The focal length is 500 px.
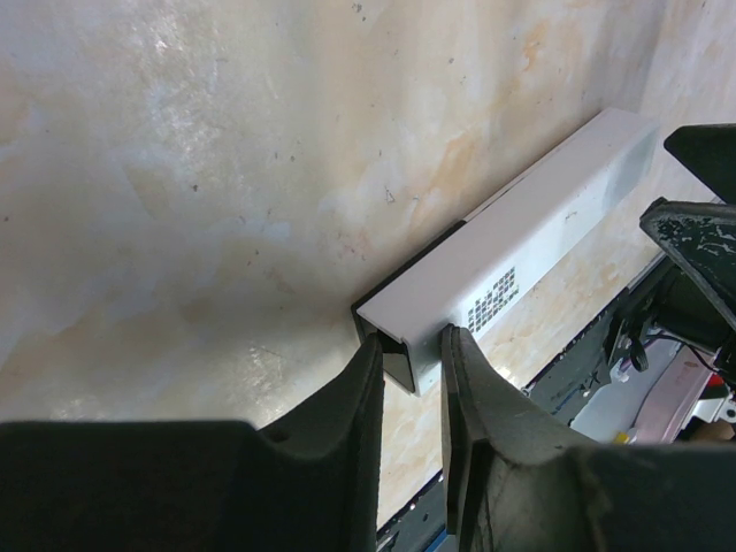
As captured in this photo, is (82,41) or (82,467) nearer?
(82,467)

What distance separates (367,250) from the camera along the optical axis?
143 mm

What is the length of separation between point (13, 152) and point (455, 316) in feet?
0.351

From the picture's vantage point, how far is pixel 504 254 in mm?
153

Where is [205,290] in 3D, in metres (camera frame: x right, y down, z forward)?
(-0.035, 0.003, 0.113)

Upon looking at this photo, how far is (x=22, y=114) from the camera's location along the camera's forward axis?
3.05 inches

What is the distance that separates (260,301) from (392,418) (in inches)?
3.86

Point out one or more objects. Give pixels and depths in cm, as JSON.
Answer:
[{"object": "box", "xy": [520, 247], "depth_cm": 15.7}]

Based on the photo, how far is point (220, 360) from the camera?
125 millimetres

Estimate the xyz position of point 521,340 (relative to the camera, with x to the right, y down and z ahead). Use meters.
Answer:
(0.084, 0.035, 0.264)

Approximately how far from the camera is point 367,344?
137mm

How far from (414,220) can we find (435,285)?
22mm

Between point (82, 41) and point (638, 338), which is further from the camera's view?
point (638, 338)

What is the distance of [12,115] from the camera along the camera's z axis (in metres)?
0.077

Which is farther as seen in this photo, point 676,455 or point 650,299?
point 650,299

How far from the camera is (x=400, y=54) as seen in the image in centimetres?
12.0

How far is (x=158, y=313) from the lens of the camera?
107 millimetres

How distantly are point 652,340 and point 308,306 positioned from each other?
0.447 metres
